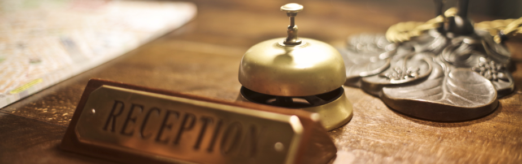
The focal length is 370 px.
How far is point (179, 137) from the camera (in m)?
0.225
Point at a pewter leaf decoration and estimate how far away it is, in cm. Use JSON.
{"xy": [434, 74], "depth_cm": 33.1}
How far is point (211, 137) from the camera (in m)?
0.220
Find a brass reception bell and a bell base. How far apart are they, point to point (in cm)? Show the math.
Brass reception bell: at (297, 74), depth ≈ 25.2 cm
Bell base: at (317, 103), depth ≈ 27.5 cm
Offset in the image plane ≈ 2.7 cm
Depth offset = 27.5 − 25.2 = 2.3 cm
Total distance = √(offset in the image plane² + depth offset²) = √(2.7² + 2.3²) = 3.5 cm
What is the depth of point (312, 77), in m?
0.255
